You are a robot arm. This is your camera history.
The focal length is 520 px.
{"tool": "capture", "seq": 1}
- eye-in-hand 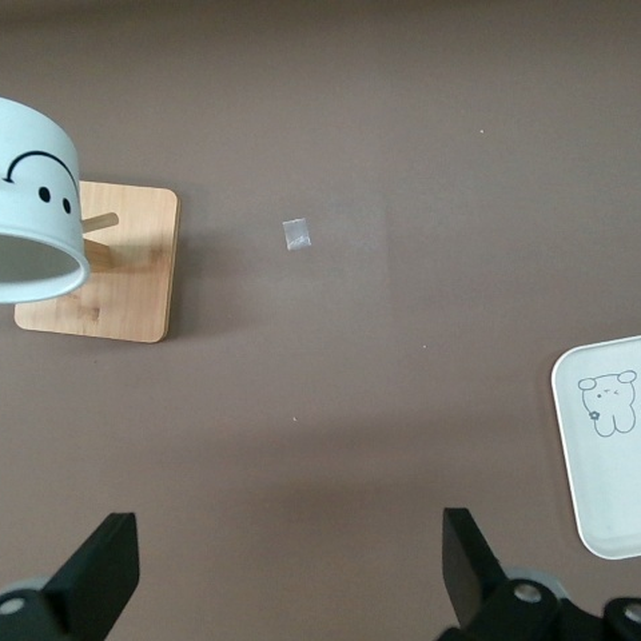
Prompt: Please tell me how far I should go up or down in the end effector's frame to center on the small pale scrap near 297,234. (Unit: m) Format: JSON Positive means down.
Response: {"down_m": -0.124}

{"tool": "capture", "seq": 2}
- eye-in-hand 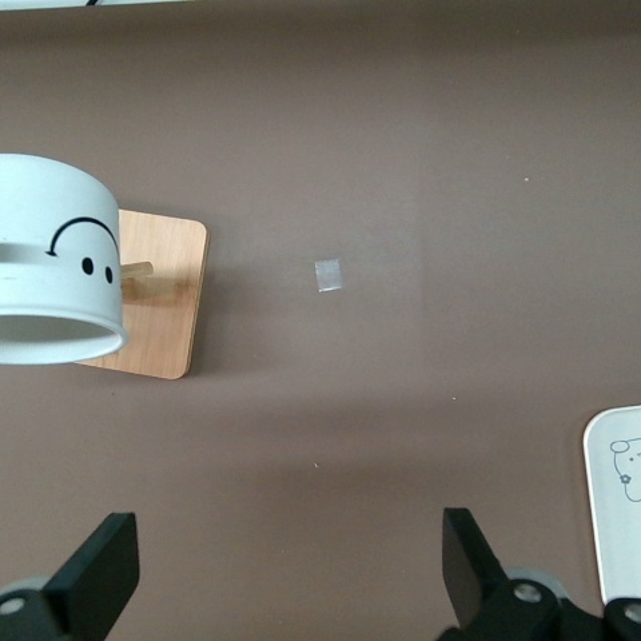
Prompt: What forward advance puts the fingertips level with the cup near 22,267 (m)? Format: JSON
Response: {"estimate_m": 0.075}

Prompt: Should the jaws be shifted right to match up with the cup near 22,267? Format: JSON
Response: {"estimate": false}

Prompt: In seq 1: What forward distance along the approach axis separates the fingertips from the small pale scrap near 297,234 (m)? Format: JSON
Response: {"estimate_m": 0.386}

